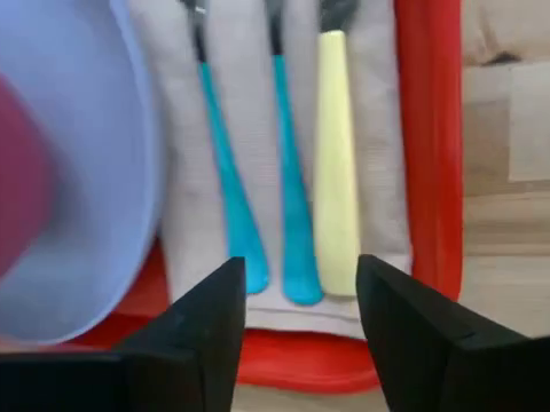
Input: Which way in the onboard image, up or down, gets the tool pointing at the glossy red tray seen at (309, 362)?
Output: down
Input: Does the TCP fall short of the utensil seen at (335, 173) after 12 cm along its heading? Return a boolean.
Output: false
Input: How far are the tips of the gripper jaws from the white napkin seen at (238, 50)? [cm] Just the number.
Output: 10.4
Input: Find the gripper-frame vertical offset from the pointing axis to the utensil seen at (335, 173). [cm] Just the number. Positive means up.
Output: 1.4
Input: In the direction the gripper is pointing, how far off is the glossy red tray seen at (309, 362)? [cm] Just the number.
Output: 4.5
Input: The glossy red tray seen at (309, 362) left of the gripper? Return a boolean.
Output: false
